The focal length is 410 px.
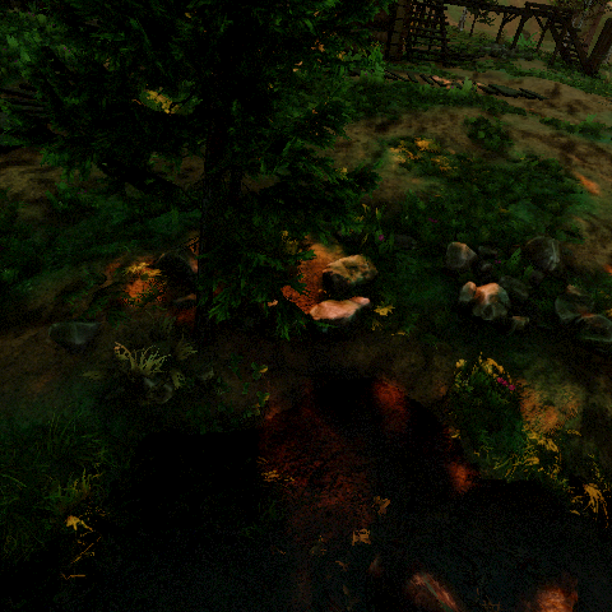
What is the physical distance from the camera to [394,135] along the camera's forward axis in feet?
23.6

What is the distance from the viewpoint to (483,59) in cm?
1573

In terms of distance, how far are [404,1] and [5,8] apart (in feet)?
40.6

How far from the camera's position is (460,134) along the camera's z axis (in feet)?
24.5

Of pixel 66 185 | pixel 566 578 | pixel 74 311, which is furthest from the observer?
pixel 66 185

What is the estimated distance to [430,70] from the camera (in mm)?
12980

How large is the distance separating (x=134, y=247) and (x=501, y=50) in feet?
60.9

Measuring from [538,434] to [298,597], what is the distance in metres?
2.18

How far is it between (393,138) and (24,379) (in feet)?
21.0

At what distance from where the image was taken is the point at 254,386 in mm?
3341

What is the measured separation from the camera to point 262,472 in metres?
3.05

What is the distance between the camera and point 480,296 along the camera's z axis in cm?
391

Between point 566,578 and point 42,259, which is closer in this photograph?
point 566,578

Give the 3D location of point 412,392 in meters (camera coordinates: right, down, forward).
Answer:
(0.95, 0.75, 3.62)

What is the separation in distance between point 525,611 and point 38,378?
3.73 metres

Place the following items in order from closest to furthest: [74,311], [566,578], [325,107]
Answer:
1. [325,107]
2. [566,578]
3. [74,311]

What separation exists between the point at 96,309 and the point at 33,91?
6648mm

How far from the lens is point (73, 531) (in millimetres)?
2596

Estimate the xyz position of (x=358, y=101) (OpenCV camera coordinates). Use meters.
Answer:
(1.10, -4.23, 8.22)

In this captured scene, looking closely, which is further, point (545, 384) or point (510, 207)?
point (510, 207)

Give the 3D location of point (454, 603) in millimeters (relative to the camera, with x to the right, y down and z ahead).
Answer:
(959, 1907, 2679)

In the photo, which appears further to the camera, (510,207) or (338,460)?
(510,207)

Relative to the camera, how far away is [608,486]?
3088 millimetres
